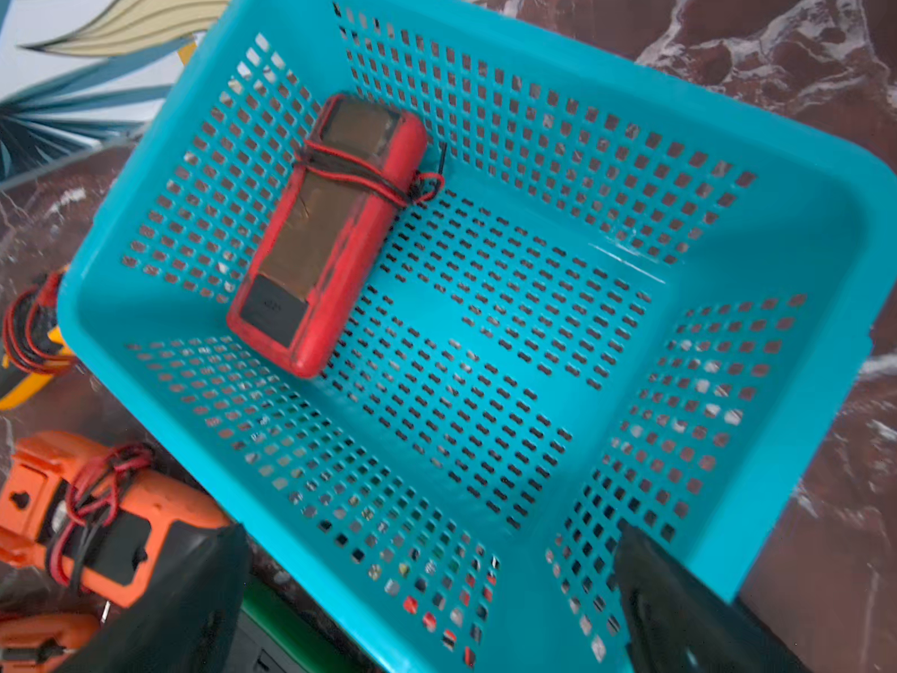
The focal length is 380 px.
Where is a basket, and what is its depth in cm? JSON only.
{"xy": [832, 186], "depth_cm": 15.1}
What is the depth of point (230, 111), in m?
0.25
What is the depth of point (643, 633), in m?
0.08
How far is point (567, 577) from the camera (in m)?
0.20
